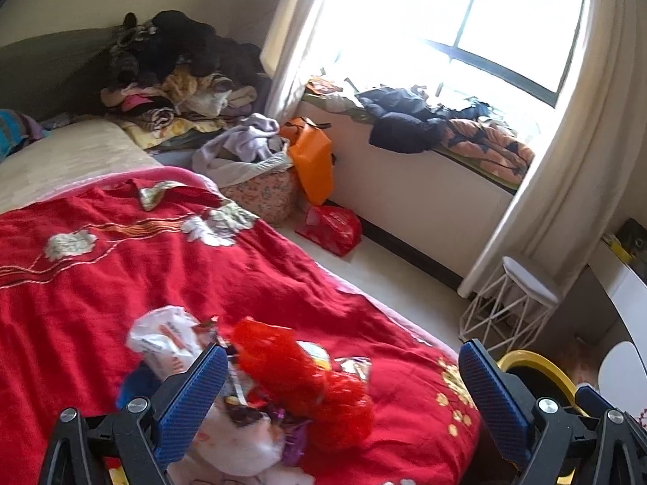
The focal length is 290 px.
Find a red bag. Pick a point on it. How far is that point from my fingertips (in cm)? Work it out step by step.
Where the fingertips would meet: pixel (339, 343), depth ≈ 13.1 cm
Red bag: pixel (335, 228), depth ≈ 145.2 cm
Ahead = object depth - fingertip depth = 145.2 - 13.1 = 132.1 cm
Right of the fingertips ≈ -2.3 cm
Down from the fingertips ≈ -24.4 cm
Distance = sqrt(ahead^2 + right^2 + down^2) = sqrt(132.1^2 + (-2.3)^2 + (-24.4)^2) = 134.4 cm
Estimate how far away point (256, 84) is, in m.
1.44
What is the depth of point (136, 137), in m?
1.03
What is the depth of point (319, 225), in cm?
147.6
